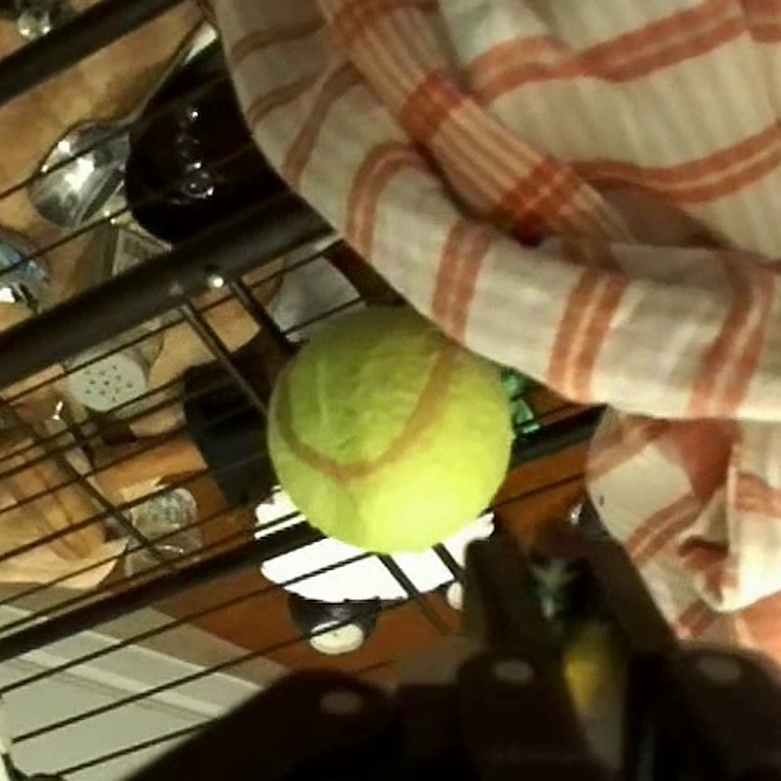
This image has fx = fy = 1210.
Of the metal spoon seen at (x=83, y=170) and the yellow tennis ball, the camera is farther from the metal spoon.
